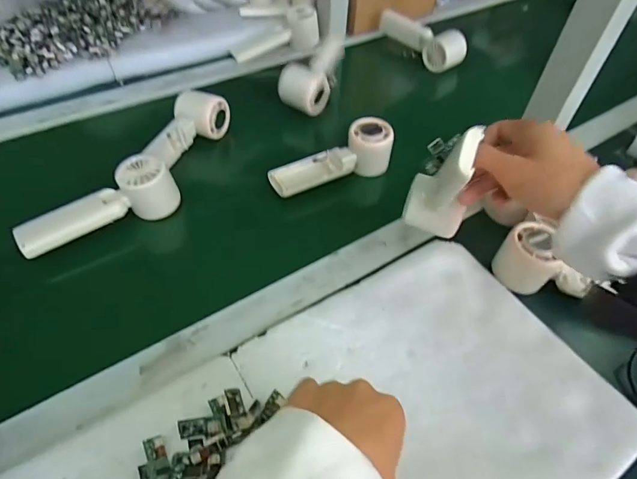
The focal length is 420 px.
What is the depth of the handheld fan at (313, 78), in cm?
64.6
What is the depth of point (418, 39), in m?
0.740
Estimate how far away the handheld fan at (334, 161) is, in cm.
53.4
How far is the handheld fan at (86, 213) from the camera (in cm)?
46.7
